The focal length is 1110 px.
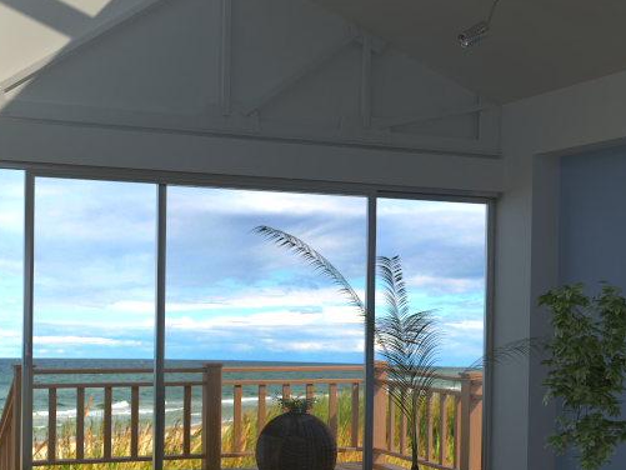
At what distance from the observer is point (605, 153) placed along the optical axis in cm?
640

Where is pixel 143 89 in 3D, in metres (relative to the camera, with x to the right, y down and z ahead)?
(-0.93, -0.80, 6.18)

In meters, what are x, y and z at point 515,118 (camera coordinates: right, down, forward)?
(1.25, -0.72, 6.91)

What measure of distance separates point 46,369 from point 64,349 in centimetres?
14

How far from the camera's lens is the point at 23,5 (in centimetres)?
595

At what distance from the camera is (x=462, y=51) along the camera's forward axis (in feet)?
21.3

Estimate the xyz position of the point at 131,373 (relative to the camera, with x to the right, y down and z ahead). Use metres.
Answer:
(-0.99, 0.76, 6.04)

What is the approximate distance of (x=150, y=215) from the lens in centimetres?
613

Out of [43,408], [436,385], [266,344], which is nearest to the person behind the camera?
[43,408]

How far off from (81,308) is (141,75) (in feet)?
4.33

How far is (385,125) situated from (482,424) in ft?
6.51

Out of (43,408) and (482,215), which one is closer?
(43,408)

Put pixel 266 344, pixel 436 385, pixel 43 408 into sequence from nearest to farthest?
pixel 43 408
pixel 266 344
pixel 436 385

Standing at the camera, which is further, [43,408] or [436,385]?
[436,385]

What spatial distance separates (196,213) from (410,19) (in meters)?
1.62

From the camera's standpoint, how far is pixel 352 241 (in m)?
6.62

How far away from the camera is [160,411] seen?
20.0 feet

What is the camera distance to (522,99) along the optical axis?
269 inches

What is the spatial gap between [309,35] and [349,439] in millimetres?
2395

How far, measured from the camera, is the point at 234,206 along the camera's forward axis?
6330 millimetres

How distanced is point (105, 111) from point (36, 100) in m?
0.36

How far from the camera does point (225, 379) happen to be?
246 inches
